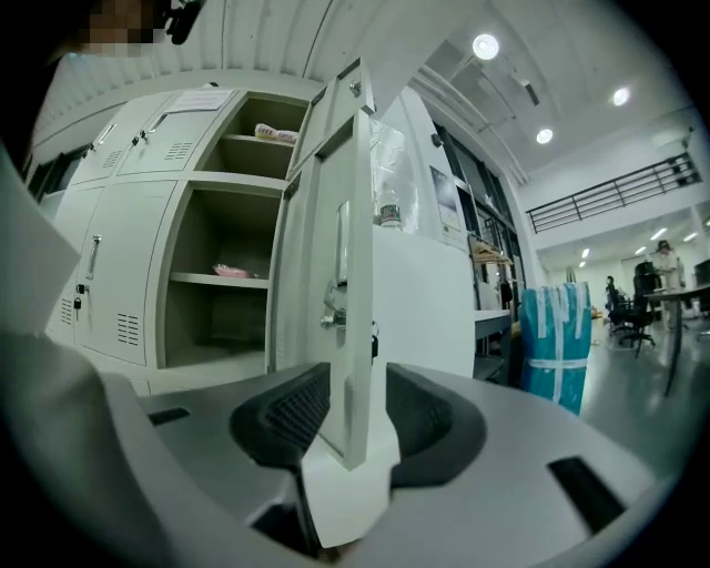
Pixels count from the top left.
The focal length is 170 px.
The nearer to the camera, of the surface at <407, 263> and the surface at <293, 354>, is the surface at <293, 354>.
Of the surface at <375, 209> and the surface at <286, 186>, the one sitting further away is the surface at <375, 209>.
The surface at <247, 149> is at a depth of 40.7 centimetres.
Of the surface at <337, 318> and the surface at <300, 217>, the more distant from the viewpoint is the surface at <300, 217>.
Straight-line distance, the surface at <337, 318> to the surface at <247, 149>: 63.2 centimetres.
